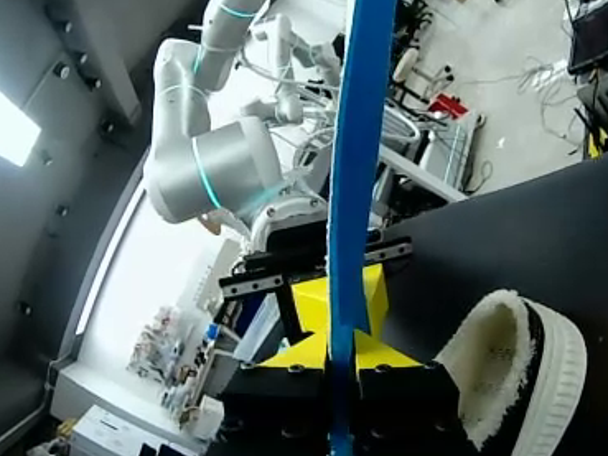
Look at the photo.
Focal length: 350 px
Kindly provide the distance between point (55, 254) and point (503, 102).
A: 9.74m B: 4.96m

B: 4.96m

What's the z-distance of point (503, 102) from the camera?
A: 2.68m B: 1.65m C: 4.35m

B: 1.65m

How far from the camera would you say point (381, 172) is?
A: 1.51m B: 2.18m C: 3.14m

B: 2.18m

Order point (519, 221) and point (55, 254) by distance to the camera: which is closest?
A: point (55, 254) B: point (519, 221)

B: point (519, 221)

